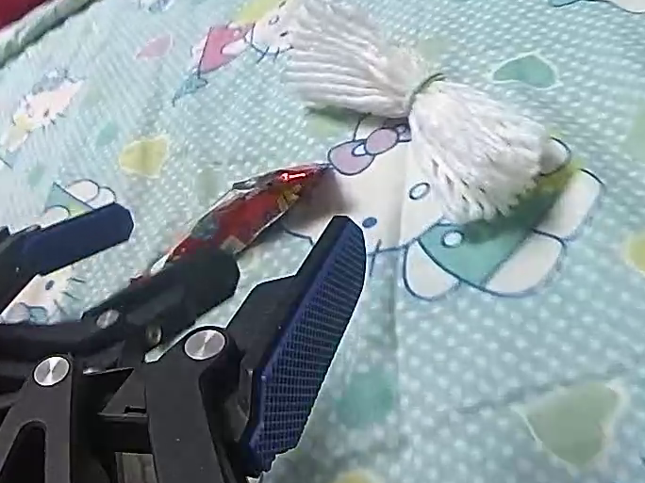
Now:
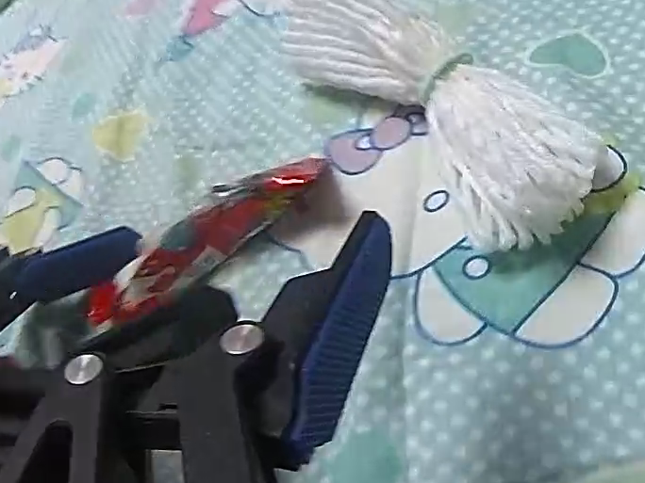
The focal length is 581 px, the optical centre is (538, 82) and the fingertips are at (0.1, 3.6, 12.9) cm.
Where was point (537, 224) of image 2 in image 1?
[498, 198]
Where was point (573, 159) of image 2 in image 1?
[524, 146]
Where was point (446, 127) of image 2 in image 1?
[425, 128]
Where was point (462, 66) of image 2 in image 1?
[437, 82]
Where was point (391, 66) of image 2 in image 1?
[380, 86]
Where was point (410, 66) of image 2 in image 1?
[396, 85]
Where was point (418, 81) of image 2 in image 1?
[402, 96]
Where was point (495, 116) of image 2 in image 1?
[462, 116]
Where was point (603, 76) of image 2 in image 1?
[554, 88]
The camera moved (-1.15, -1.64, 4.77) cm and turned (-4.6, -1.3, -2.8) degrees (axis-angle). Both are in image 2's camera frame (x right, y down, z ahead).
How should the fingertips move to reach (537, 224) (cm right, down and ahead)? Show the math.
Match in image 1: (498, 198)
Lens distortion: small
Corrected for the turn = (498, 198) rotated by (4.6, 1.3, 2.8) degrees = (507, 148)
Shift in y = 148 − 224 = -76 px
Pixels from centre = 148 − 82 = 66 px
Depth = (focal length × move down − pixels from centre × move ahead) ÷ shift = (581 × (-1.64) − 66 × 4.77) ÷ (-76) = (-952.84 − 314.82) ÷ (-76) = -1267.66 ÷ (-76) = 16.7 cm
Right of the camera = (x − centre x) × depth ÷ focal length = (537 − 538) × 16.7 ÷ 581 = 0.0 cm
Down from the camera = (y − centre y) × depth ÷ focal length = (224 − 82) × 16.7 ÷ 581 = 4.1 cm
Offset = (right, down, depth) − fingertips = (0.0, 4.1, 16.7) − (0.1, 3.6, 12.9) = (-0.1, 0.5, 3.8) cm
Is that point where the fingertips would close? no
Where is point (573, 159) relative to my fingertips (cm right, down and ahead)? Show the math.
Match in image 1: (524, 146)
Lens distortion: small
Corrected for the turn = (524, 146) rotated by (4.6, 1.3, 2.8) degrees = (535, 99)
Shift in y = 99 − 159 = -60 px
Pixels from centre = 99 − 82 = 17 px
Depth = (focal length × move down − pixels from centre × move ahead) ÷ shift = (581 × (-1.64) − 17 × 4.77) ÷ (-60) = (-952.84 − 81.09) ÷ (-60) = -1033.93 ÷ (-60) = 17.2 cm
Right of the camera = (x − centre x) × depth ÷ focal length = (573 − 538) × 17.2 ÷ 581 = 1.0 cm
Down from the camera = (y − centre y) × depth ÷ focal length = (159 − 82) × 17.2 ÷ 581 = 2.3 cm
Offset = (right, down, depth) − fingertips = (1.0, 2.3, 17.2) − (0.1, 3.6, 12.9) = (0.9, -1.3, 4.3) cm
Is that point where the fingertips would close? no
